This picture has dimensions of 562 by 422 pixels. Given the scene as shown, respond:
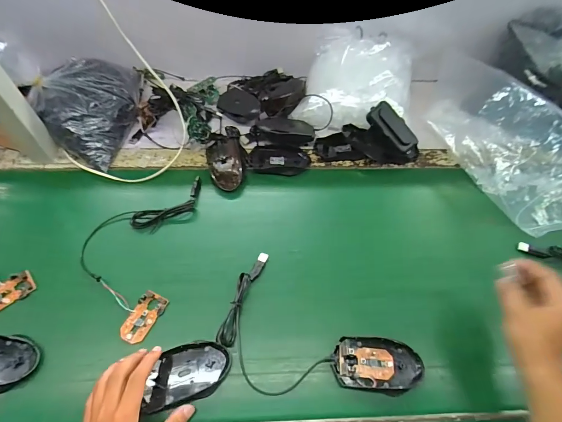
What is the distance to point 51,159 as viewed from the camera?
594 millimetres

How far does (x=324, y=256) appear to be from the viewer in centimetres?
75.2

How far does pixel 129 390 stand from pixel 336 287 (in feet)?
1.544

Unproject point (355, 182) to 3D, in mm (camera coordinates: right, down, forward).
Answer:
(159, -61, 691)

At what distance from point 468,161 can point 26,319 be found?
2.690 feet

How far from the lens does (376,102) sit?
2.104 feet

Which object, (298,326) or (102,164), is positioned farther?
(298,326)

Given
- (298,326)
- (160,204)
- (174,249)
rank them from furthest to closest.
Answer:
(298,326)
(160,204)
(174,249)

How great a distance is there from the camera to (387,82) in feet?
2.134

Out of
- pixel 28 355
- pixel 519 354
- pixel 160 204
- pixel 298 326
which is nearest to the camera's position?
pixel 519 354

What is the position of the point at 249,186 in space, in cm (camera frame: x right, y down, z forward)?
(-5.9, -4.6, 60.9)

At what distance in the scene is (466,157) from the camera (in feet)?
2.115

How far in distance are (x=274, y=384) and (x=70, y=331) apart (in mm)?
367

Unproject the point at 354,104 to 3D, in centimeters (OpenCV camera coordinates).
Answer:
(14.5, -21.1, 64.1)

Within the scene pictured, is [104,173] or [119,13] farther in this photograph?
[119,13]

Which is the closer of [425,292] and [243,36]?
[425,292]

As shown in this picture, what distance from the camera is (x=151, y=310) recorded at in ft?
1.486

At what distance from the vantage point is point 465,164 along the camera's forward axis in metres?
0.629

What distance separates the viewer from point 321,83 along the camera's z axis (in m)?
0.688

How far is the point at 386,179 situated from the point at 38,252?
66.5 cm

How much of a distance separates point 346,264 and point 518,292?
0.363 m

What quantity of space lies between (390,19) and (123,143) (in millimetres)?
668

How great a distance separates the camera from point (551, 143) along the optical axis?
49.9cm
